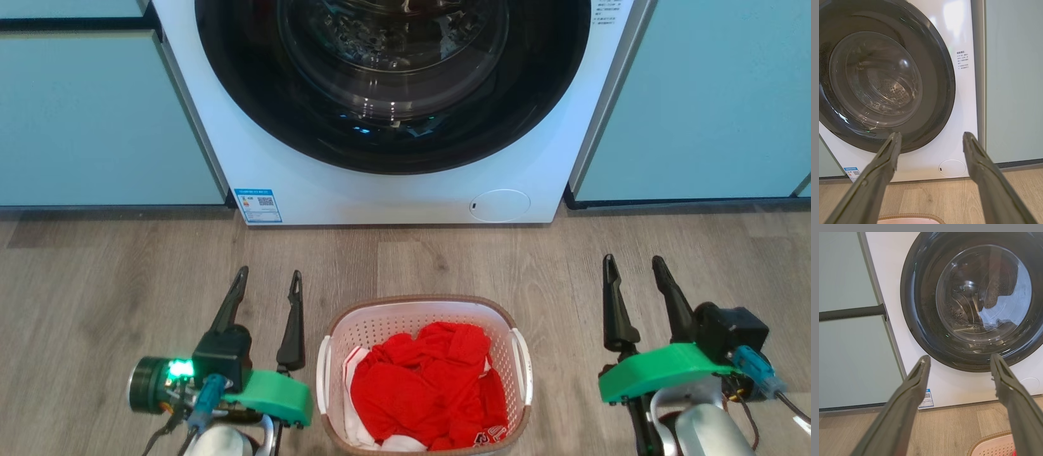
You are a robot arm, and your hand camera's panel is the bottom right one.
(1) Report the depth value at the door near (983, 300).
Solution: 46.8 cm.
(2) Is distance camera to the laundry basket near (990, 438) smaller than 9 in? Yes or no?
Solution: No.
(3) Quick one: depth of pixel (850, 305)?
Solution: 50.6 cm.
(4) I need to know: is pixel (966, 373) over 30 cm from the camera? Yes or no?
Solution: Yes.
